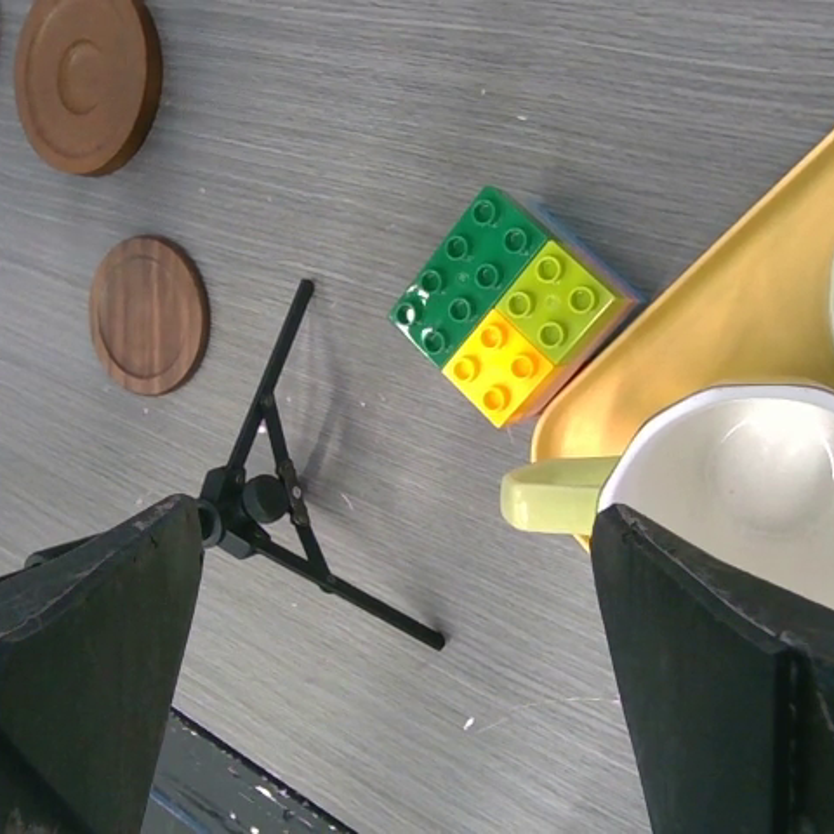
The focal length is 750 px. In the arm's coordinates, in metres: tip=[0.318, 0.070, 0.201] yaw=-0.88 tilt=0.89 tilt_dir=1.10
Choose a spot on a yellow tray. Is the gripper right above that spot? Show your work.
Yellow tray: pixel (760, 313)
Where the gripper would land: (546, 457)
Error right in the image ≈ 0.061 m
Error up in the image ≈ 0.050 m
Image right, in the arm's axes = (cos(yaw), sin(yaw)) = (cos(-0.88), sin(-0.88)) = (0.637, -0.771)
Image up, in the arm's axes = (-sin(yaw), cos(yaw)) = (0.771, 0.637)
Move = error right · image right + error up · image up = 0.061 · (0.637, -0.771) + 0.050 · (0.771, 0.637) = (0.077, -0.015) m
Target = tip + move = (0.318, 0.070) + (0.077, -0.015) = (0.395, 0.055) m
Length of the move = √(0.077² + (-0.015)²) = 0.078 m
Lined up (within 0.02 m)? 0.078 ≥ 0.02, so no
